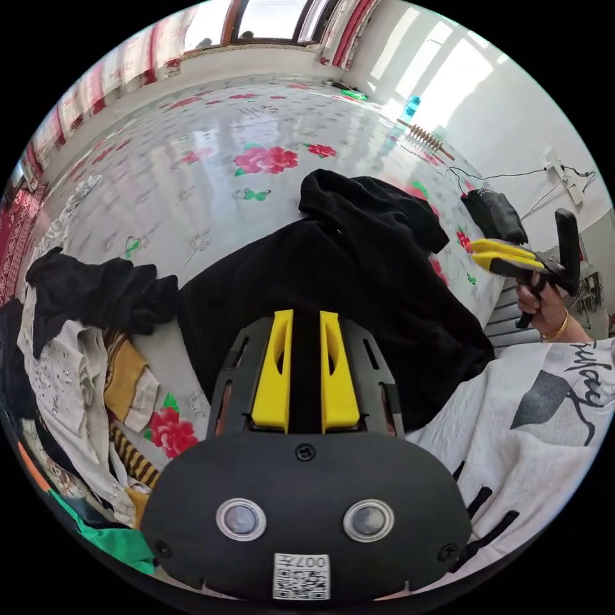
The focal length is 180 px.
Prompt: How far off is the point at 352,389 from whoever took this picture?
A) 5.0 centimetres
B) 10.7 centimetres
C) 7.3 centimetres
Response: C

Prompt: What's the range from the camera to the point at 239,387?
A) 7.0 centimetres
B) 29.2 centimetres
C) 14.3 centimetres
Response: A

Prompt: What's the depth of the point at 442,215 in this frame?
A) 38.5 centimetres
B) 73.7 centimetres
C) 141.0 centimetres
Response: A

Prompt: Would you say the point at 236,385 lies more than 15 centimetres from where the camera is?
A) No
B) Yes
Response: A

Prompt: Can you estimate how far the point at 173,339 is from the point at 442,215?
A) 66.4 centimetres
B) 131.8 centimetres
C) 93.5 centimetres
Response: A

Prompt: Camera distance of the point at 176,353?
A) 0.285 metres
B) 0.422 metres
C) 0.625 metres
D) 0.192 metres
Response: D

